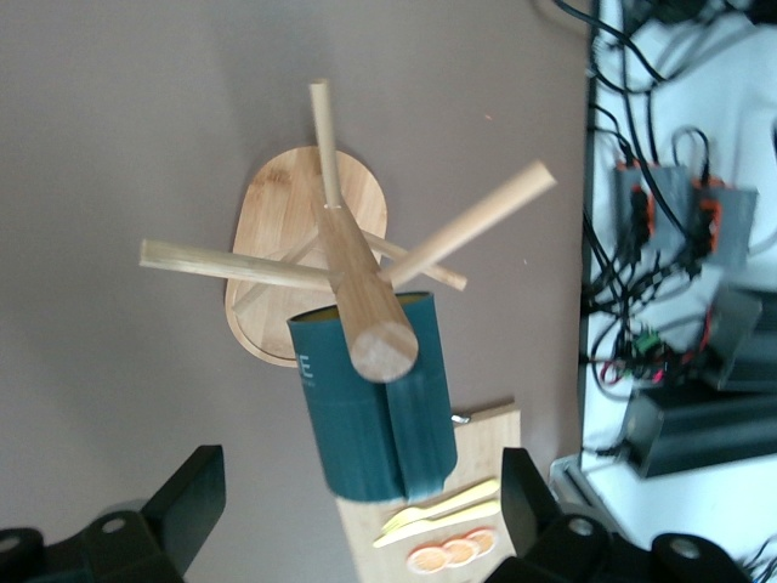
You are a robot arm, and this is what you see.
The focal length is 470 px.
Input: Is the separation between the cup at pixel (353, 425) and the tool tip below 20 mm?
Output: No
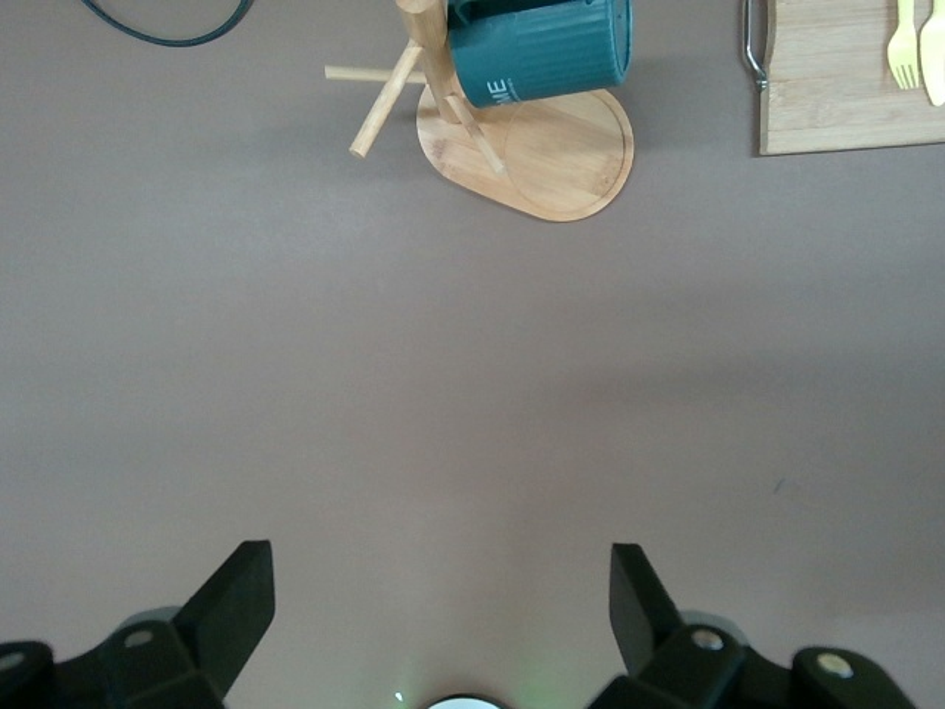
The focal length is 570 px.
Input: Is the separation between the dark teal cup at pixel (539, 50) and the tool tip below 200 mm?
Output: No
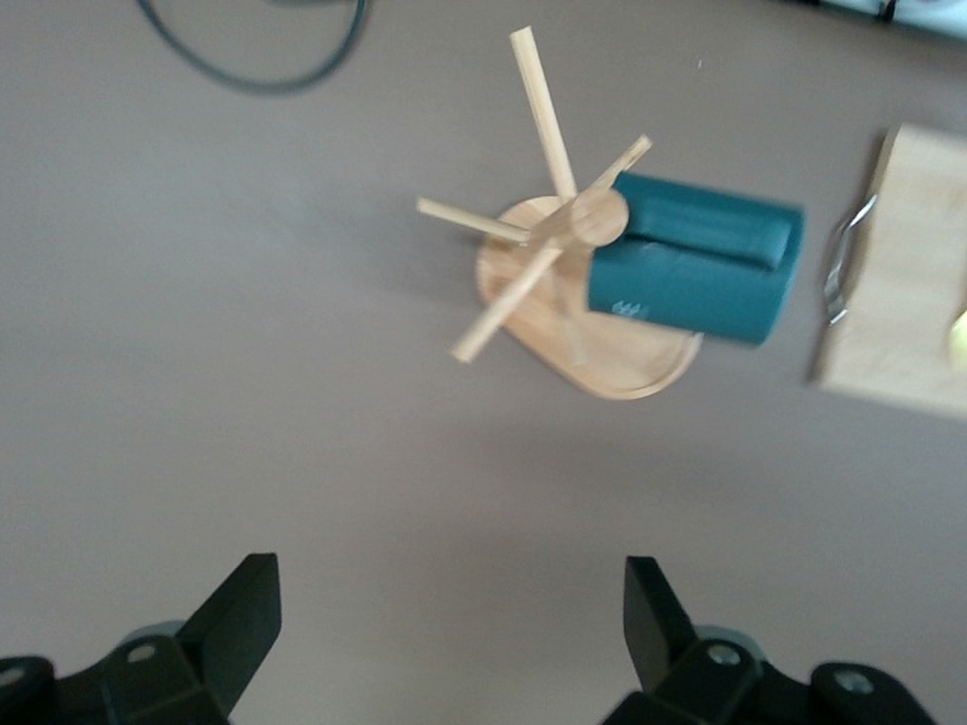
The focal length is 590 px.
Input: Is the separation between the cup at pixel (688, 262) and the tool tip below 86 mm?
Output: No
